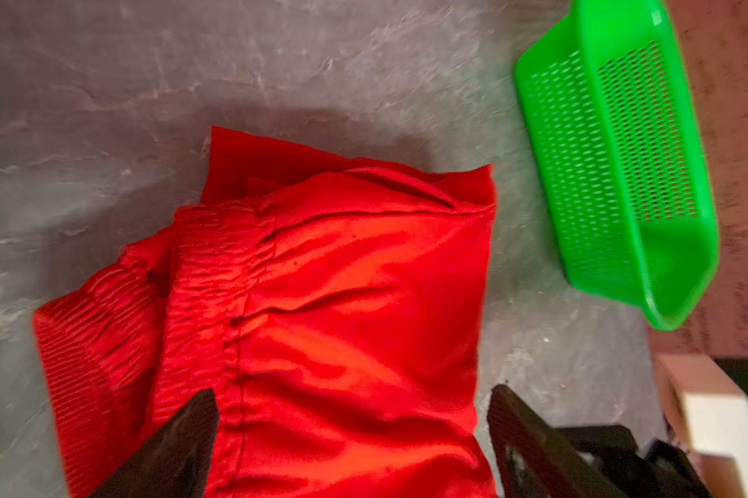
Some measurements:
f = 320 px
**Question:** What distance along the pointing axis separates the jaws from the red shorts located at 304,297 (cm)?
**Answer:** Approximately 10.0 cm.

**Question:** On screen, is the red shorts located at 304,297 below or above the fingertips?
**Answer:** The red shorts located at 304,297 appears above the fingertips in the photo.

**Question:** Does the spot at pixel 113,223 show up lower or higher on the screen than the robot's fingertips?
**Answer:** The spot at pixel 113,223 is higher in the picture.

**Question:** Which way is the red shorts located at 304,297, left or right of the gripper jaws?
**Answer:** My answer: left.

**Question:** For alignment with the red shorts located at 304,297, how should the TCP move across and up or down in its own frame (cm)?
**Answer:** You'd move 2.9 cm left and 4.2 cm down.

